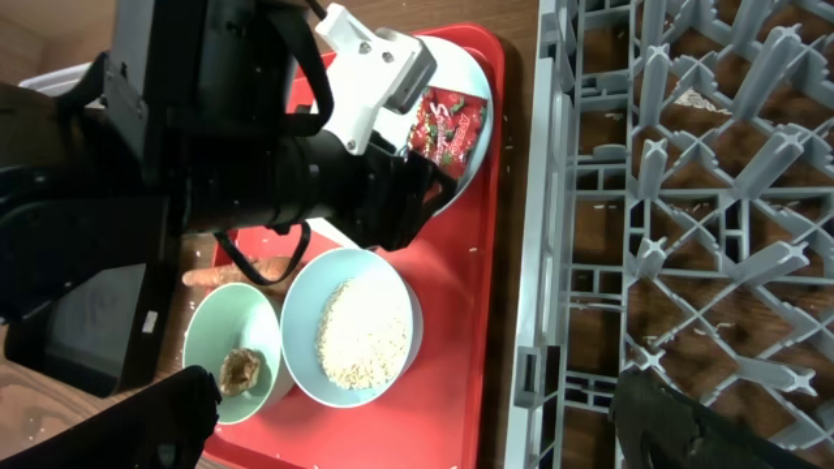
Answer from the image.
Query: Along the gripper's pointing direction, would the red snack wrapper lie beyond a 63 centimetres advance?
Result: no
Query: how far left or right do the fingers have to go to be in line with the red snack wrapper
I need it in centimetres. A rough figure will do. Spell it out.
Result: right by three centimetres
